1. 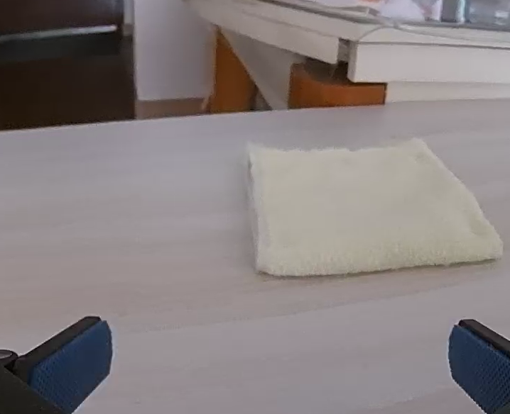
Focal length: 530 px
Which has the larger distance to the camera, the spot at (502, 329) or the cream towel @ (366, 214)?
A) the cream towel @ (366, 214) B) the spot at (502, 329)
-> A) the cream towel @ (366, 214)
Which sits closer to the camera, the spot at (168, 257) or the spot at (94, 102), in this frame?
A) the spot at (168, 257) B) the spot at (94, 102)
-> A) the spot at (168, 257)
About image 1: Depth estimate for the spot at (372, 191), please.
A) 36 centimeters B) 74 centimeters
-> A) 36 centimeters
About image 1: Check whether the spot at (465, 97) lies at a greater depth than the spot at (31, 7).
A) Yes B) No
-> B) No
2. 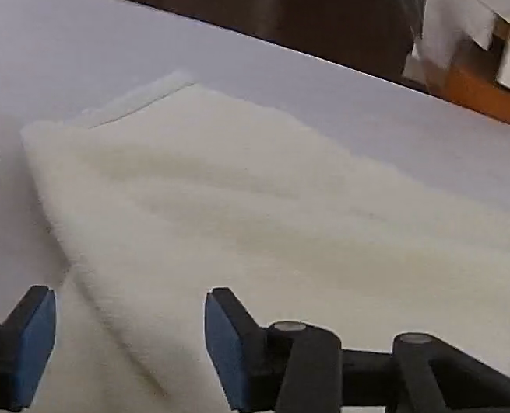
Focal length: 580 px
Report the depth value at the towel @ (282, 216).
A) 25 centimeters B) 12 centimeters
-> A) 25 centimeters
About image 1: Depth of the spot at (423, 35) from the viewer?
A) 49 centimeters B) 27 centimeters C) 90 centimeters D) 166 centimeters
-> A) 49 centimeters
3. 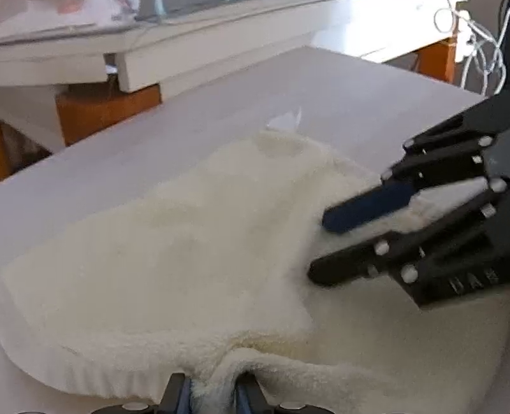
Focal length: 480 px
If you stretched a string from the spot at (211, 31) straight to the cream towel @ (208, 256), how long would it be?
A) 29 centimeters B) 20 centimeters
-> A) 29 centimeters
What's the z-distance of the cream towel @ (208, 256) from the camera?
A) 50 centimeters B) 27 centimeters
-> B) 27 centimeters
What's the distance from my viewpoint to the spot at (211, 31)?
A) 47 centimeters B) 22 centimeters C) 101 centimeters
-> A) 47 centimeters
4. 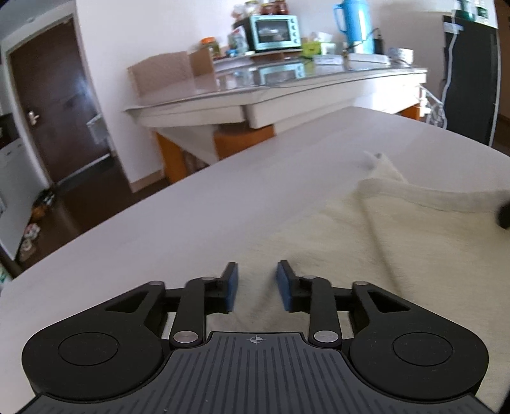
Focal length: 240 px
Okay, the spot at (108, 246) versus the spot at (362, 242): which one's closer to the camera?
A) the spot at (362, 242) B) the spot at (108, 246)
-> A) the spot at (362, 242)
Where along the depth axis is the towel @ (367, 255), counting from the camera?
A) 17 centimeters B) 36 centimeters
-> A) 17 centimeters
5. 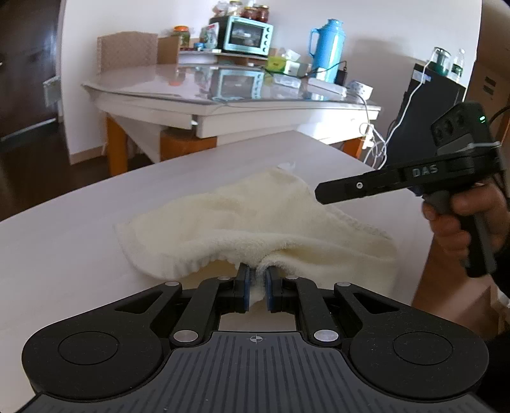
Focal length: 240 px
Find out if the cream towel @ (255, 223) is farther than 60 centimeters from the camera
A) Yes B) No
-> B) No
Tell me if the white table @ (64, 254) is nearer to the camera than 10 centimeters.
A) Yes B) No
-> B) No
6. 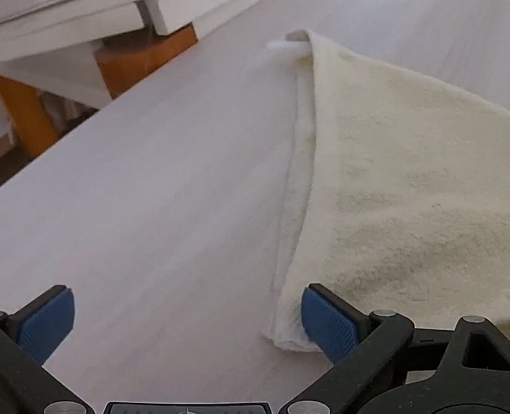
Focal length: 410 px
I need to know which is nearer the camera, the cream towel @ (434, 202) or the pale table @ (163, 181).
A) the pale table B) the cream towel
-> B) the cream towel
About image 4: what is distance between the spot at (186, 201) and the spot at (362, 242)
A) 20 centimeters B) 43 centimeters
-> A) 20 centimeters
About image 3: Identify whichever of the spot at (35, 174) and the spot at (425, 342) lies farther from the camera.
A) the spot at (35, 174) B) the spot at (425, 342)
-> A) the spot at (35, 174)
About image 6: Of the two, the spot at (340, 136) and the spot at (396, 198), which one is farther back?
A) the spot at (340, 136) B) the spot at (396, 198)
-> A) the spot at (340, 136)
